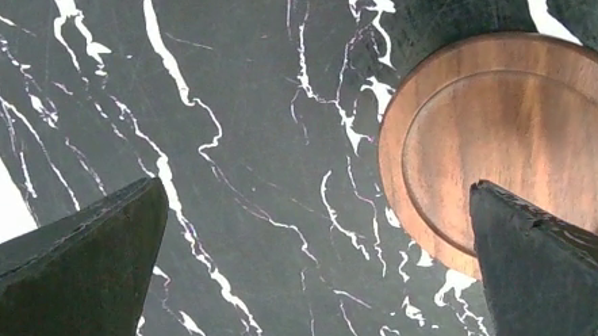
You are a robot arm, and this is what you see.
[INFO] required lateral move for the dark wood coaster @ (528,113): Right.
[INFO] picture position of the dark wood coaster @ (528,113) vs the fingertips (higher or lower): Higher.
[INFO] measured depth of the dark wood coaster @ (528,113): 16 cm.
